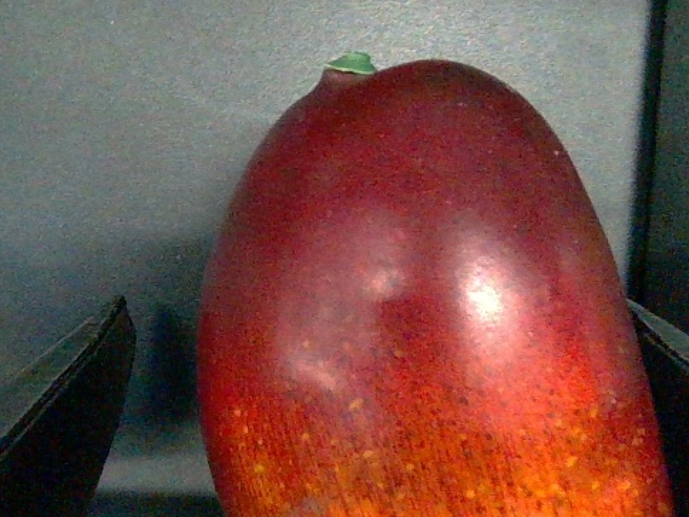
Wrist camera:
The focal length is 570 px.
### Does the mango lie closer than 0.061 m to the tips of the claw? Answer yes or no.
Yes.

